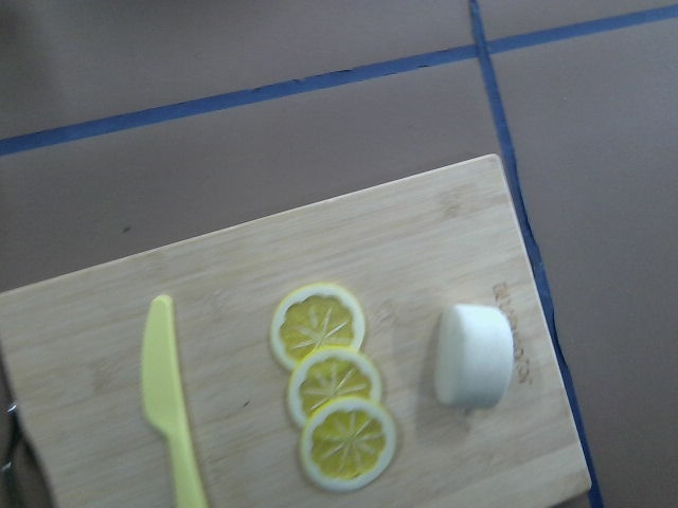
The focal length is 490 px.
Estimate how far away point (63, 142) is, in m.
0.276
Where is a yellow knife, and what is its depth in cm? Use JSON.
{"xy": [161, 378], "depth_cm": 25.4}
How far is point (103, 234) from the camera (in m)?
0.271
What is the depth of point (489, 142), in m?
0.315
